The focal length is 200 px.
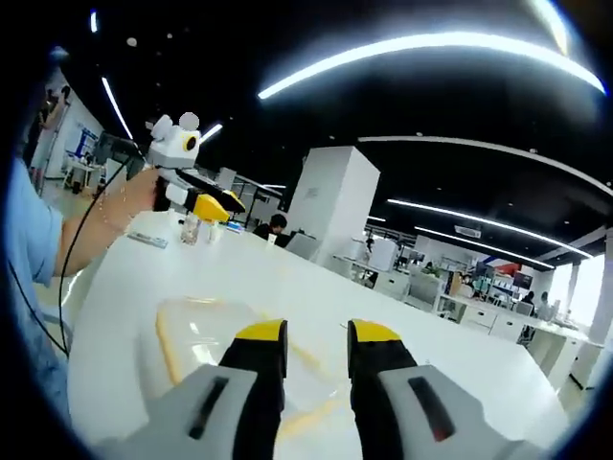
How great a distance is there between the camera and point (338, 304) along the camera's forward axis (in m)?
0.669

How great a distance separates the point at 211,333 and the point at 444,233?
215.79 inches

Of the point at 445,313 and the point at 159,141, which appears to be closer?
the point at 159,141

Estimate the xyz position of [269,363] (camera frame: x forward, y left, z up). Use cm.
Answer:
(6.7, 1.9, -5.2)

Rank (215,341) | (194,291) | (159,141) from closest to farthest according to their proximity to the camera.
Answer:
(159,141)
(215,341)
(194,291)

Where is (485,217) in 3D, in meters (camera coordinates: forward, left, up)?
(3.454, -3.824, 0.370)

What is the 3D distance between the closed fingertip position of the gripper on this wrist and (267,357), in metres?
0.066

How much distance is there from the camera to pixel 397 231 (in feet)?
16.283

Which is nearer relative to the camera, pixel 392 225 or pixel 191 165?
pixel 191 165

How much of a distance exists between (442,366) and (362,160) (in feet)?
11.394

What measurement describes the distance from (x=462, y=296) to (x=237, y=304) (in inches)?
104.78

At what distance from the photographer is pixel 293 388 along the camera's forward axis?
21.2cm

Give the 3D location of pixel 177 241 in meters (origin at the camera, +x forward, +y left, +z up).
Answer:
(0.688, 0.579, -0.036)

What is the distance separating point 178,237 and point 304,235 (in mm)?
1415

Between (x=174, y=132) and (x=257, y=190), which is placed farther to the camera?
(x=257, y=190)

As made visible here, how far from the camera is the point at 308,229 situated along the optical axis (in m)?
3.303

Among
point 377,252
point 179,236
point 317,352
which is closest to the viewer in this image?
point 317,352

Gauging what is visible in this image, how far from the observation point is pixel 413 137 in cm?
228.9

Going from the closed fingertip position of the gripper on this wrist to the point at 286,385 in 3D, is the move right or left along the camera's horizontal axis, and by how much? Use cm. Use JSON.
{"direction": "left", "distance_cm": 5.4}

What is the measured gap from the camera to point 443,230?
4.535 meters

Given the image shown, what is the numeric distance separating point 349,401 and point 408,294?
2.132m

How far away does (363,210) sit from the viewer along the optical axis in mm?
3656

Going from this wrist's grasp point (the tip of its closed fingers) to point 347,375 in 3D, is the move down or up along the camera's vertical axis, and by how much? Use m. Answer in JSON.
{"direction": "down", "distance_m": 0.182}

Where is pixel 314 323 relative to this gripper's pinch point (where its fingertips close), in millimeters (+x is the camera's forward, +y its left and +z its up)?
(331, 20, -164)

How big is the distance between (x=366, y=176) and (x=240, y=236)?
8.805ft

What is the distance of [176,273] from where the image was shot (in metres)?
0.419

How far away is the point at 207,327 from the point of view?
28.0 cm
